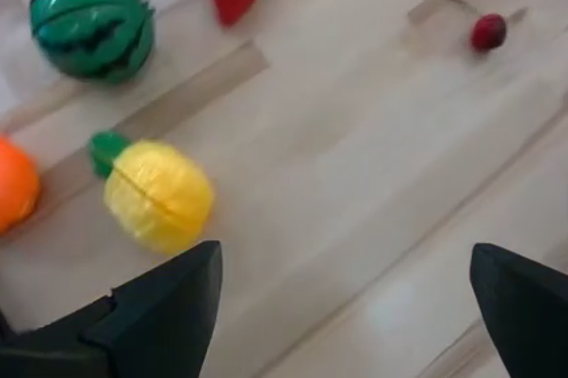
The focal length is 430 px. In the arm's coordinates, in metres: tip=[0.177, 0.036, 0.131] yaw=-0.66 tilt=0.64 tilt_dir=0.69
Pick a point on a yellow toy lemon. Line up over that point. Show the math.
Yellow toy lemon: at (157, 191)
Going straight down, the gripper lands at: (289, 285)
Gap right in the image ≈ -0.070 m
Gap up in the image ≈ 0.042 m
Image right, in the arm's axes = (cos(yaw), sin(yaw)) = (cos(-0.66), sin(-0.66)) = (0.790, -0.613)
Image up, in the arm's axes = (-sin(yaw), cos(yaw)) = (0.613, 0.790)
Move = gap right × image right + gap up × image up = -0.070 × (0.790, -0.613) + 0.042 × (0.613, 0.790) = (-0.030, 0.076) m
Goal = tip + move = (0.177, 0.036) + (-0.030, 0.076) = (0.147, 0.112) m
Distance to move = √((-0.030)² + 0.076²) = 0.082 m
Lined up before the move (within 0.02 m)? 0.082 ≥ 0.02, so no
